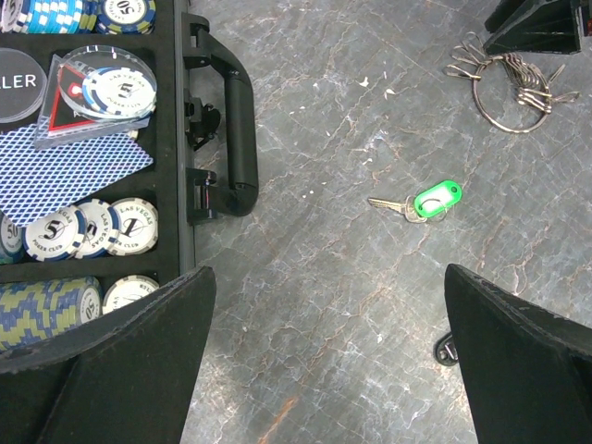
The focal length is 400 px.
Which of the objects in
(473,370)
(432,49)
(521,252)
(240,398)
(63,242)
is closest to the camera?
(473,370)

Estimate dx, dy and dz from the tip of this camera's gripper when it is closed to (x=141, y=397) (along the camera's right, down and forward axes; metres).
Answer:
(-0.047, 0.022, -0.053)

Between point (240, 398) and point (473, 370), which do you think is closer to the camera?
point (473, 370)

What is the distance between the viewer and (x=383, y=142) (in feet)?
1.16

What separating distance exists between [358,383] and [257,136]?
8.54 inches

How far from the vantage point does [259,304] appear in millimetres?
314

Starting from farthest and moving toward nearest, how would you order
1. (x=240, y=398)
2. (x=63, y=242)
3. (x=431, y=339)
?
(x=431, y=339), (x=240, y=398), (x=63, y=242)

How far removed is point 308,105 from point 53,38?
0.620 feet

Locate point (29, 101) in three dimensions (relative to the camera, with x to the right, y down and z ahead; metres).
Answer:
(-0.167, -0.076, 0.267)

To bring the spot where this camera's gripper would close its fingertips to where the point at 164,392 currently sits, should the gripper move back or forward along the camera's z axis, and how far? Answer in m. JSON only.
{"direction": "back", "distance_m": 0.041}

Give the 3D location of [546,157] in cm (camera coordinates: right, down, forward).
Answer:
(24.4, -6.3, 36.7)

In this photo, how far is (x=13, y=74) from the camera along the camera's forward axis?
271 mm

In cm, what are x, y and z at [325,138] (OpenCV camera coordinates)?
(2.6, -7.3, 34.9)

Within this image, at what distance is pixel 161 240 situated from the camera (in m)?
0.26

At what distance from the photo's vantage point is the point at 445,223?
1.123 ft

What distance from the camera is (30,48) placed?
0.28m

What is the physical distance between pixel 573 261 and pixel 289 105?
0.30 metres

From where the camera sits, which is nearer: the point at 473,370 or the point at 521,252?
the point at 473,370

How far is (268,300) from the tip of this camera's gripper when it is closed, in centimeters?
17.5

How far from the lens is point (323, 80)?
1.186 feet

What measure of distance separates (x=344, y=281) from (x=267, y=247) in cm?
6.8

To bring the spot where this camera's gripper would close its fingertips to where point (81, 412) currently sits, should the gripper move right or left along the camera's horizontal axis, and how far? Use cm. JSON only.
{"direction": "left", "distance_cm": 5.0}

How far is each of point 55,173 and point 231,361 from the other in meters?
0.17

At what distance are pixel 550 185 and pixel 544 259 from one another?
0.07m

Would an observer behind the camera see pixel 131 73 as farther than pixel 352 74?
No

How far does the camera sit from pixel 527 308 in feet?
0.31

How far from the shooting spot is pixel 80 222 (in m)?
0.27
